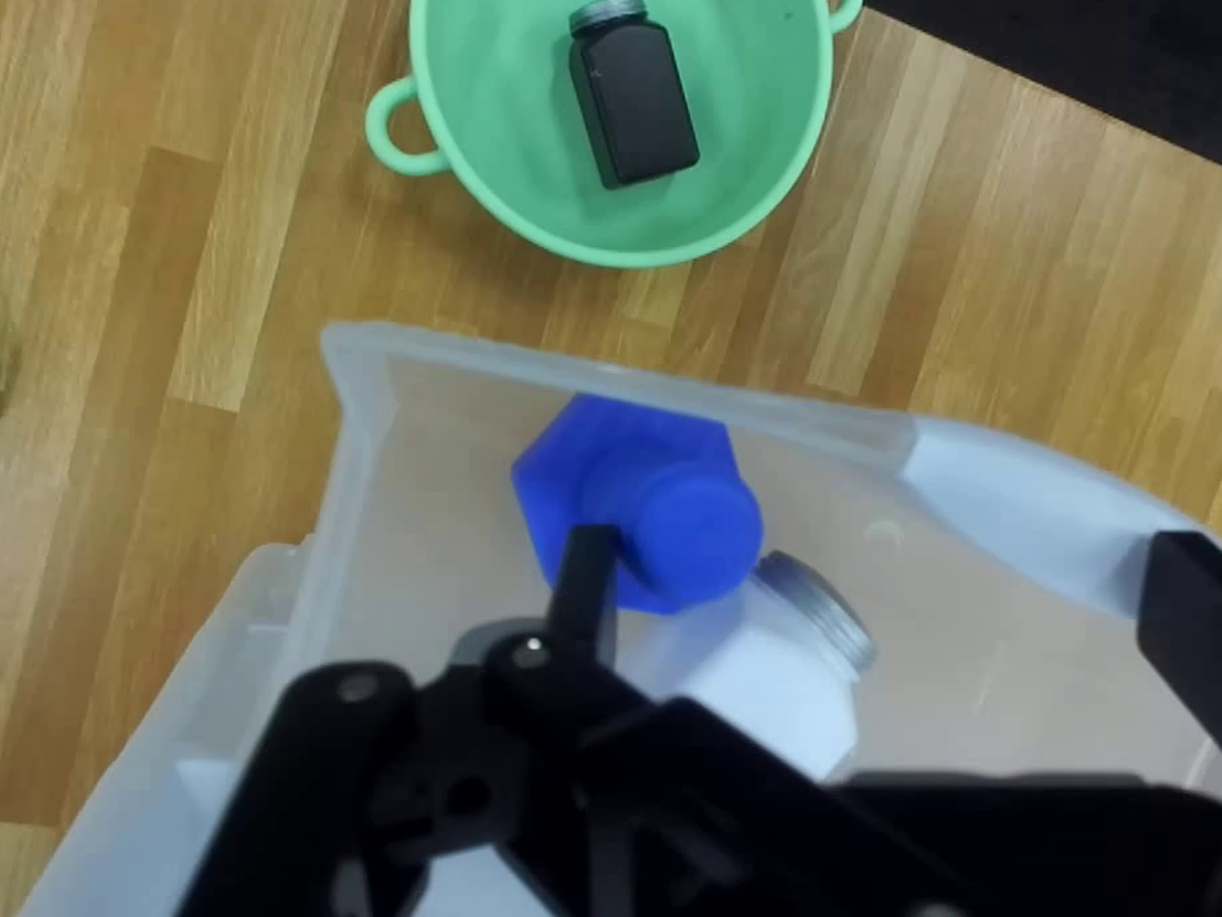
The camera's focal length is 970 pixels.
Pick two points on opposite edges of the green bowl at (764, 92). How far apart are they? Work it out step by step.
True size ≈ 17.1 cm
Edge pixels: (364, 114), (825, 114)
Size in pixels = 825 − 364 = 461 px
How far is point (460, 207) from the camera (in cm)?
40.4
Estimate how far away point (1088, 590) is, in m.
0.162
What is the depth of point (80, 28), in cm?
36.0
